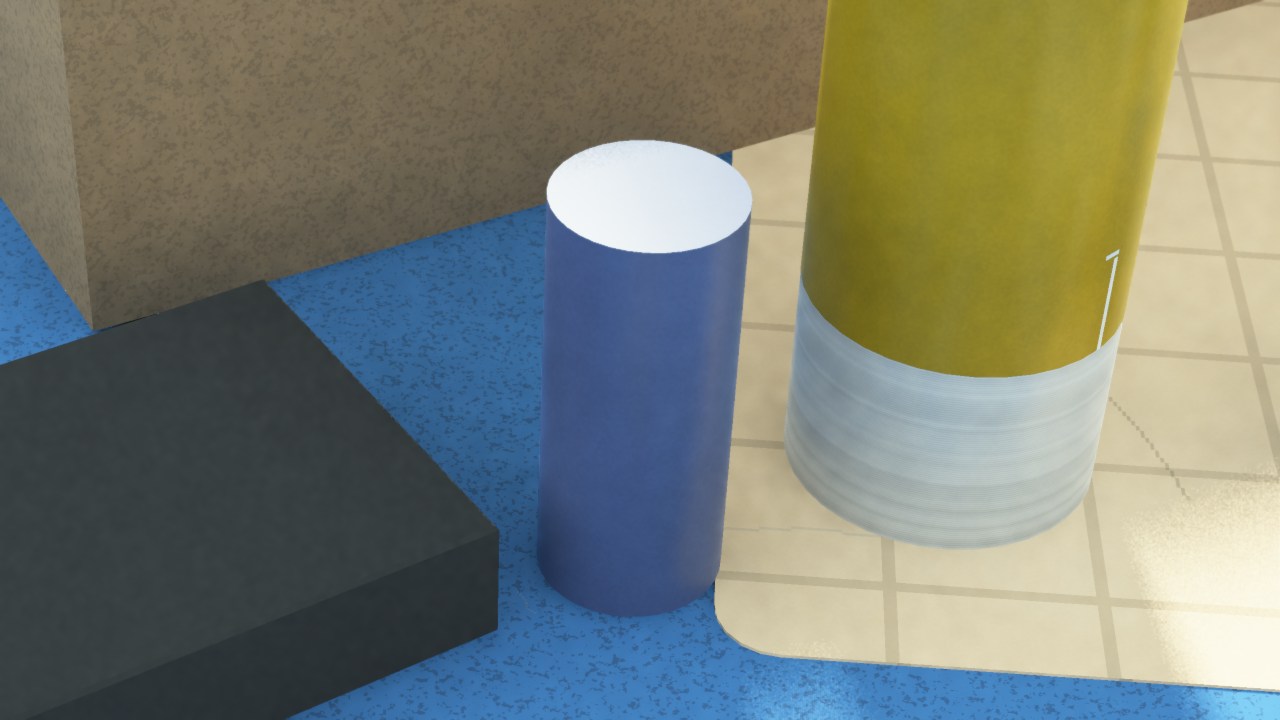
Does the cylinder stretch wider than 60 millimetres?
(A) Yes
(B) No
B
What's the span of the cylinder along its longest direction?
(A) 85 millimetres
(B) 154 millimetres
A
